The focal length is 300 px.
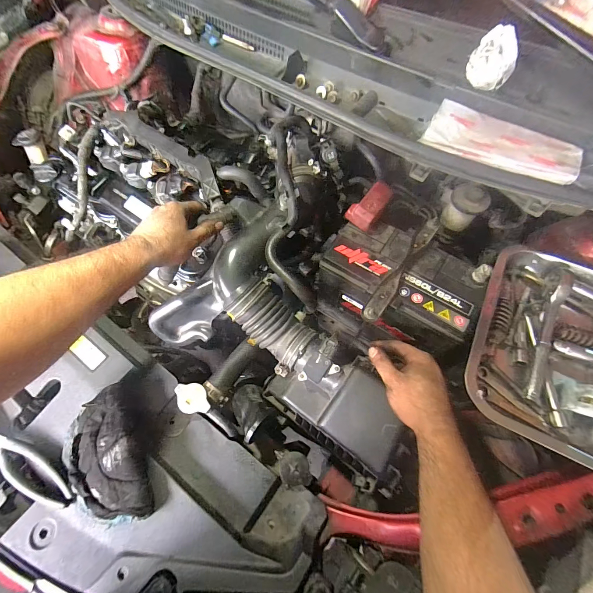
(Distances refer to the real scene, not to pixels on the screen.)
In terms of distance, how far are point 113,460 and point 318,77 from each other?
660 mm

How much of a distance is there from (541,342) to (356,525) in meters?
0.338

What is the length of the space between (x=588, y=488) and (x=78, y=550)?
623 millimetres

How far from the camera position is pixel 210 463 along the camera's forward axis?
43.5cm

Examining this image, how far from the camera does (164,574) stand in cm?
36.8

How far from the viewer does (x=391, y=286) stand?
0.429 m

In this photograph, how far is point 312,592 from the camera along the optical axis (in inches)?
13.42

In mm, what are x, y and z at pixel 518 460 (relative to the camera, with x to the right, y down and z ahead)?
(359, 265, 485)

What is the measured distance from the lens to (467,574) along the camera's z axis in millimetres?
267

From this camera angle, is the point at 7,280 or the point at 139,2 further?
the point at 139,2

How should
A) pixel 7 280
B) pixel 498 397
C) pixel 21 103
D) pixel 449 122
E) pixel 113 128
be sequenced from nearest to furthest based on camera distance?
pixel 7 280
pixel 498 397
pixel 449 122
pixel 113 128
pixel 21 103

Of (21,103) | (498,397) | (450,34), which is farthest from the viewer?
(21,103)

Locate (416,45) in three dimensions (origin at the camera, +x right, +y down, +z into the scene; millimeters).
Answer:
(183, -382, 456)

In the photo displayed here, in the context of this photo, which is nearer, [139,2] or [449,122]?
[449,122]

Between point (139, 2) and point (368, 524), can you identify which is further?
point (139, 2)

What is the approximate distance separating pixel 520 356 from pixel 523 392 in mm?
45

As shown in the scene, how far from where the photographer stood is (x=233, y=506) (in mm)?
411

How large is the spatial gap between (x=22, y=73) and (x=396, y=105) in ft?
3.363

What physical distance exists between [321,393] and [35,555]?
42.8 cm

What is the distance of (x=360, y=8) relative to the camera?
0.460m

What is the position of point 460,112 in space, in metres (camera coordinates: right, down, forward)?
(0.223, -0.249, 0.406)

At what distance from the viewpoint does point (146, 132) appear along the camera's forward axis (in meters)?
0.596

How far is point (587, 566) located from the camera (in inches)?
11.78
